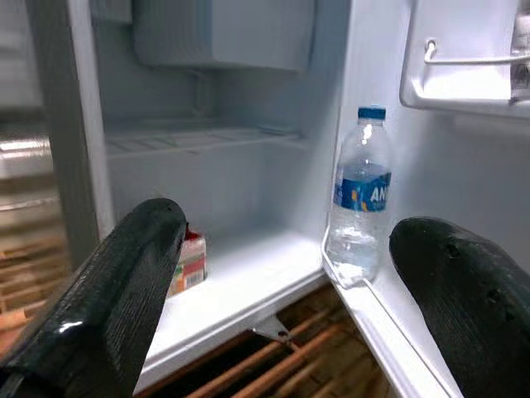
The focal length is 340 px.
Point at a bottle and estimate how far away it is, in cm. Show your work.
Location: (356, 245)
Endpoints: (350, 287), (374, 107)
Span in the image = √((374 − 350)² + (287 − 107)²) = 182 px
True span ≈ 23.7 cm
Distance from the camera = focal length × true span / span in the image = 340 × 23.7 / 182 = 44.3 cm
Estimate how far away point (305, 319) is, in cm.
47.0
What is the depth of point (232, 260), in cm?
51.0
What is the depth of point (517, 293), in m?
0.06
